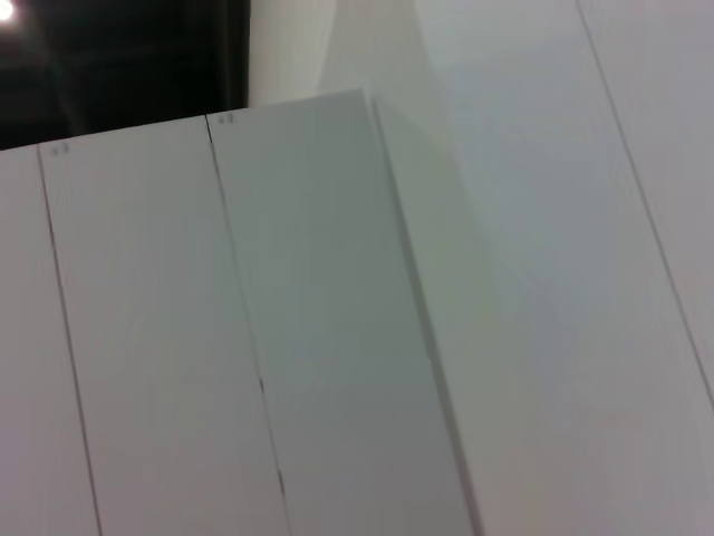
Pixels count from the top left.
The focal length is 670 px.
* **depth at the point at (x=317, y=227):** 1.56 m.
* **lens-to-point at (x=675, y=315) distance:** 0.66 m.
* **sensor-to-point at (x=378, y=101) distance:** 1.57 m.
* **the point at (x=239, y=206) distance from viewpoint:** 1.55 m.
